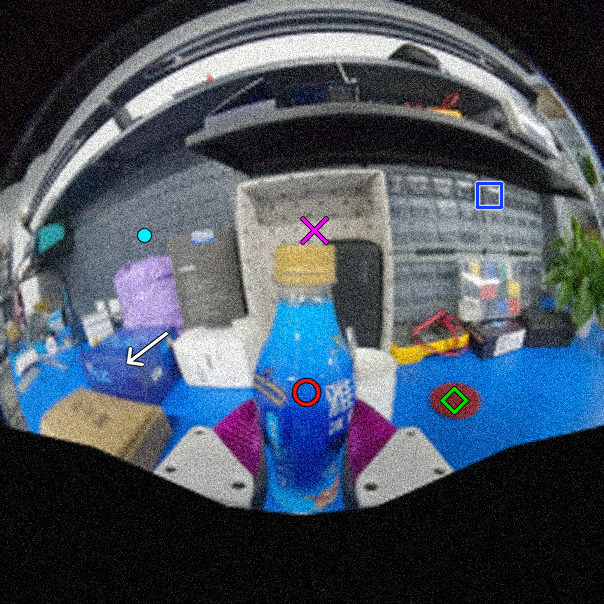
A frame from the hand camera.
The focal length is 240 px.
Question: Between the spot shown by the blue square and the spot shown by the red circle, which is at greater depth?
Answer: The spot shown by the blue square

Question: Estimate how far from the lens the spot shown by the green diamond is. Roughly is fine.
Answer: 11 inches

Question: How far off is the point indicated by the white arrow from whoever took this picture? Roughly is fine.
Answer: 12 inches

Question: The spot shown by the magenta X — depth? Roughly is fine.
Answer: 17 inches

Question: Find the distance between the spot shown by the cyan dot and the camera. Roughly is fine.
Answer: 27 inches

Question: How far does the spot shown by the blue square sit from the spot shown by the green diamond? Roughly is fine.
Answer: 18 inches

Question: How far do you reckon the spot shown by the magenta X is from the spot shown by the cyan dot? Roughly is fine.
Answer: 25 inches

